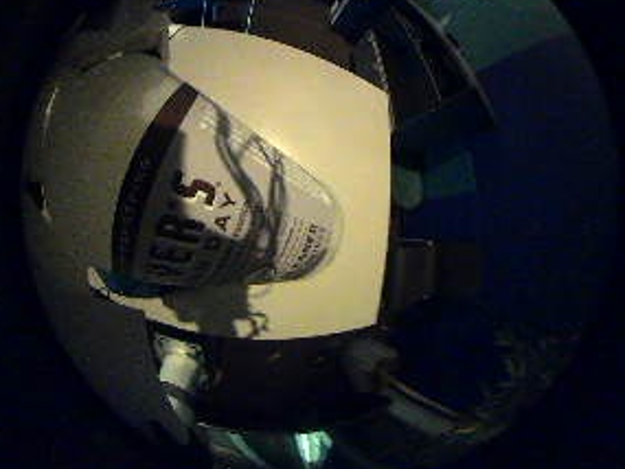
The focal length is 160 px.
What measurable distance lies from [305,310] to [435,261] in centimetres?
124.4

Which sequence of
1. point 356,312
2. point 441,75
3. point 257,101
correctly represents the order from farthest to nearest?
1. point 441,75
2. point 356,312
3. point 257,101

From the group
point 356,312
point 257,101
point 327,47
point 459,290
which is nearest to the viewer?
point 257,101

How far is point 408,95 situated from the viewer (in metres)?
0.82

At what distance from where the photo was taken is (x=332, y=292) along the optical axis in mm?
411

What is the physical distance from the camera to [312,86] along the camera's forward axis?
1.173 feet

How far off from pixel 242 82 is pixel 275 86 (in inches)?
3.61

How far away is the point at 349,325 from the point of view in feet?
1.43

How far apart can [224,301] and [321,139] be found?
1.459 feet

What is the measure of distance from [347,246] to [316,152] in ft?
0.83

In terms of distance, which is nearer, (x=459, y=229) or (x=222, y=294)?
(x=222, y=294)

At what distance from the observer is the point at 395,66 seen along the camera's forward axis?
2.804 ft

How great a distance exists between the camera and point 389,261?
1.17 metres

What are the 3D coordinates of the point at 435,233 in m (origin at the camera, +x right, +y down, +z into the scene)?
(1.021, 0.042, 1.186)

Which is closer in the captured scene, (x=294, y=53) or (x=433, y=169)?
(x=294, y=53)

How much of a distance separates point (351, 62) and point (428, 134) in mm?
1439

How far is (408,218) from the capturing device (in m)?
1.44

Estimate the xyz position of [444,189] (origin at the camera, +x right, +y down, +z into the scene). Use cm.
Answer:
(107.3, -30.9, 106.6)

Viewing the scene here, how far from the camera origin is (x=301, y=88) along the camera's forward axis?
347 mm

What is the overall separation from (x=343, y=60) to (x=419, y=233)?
2.10 meters

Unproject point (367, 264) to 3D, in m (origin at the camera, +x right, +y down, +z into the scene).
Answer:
(0.148, 0.085, 0.446)

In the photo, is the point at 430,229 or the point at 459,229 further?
the point at 430,229

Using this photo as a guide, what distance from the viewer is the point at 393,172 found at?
1.12 m
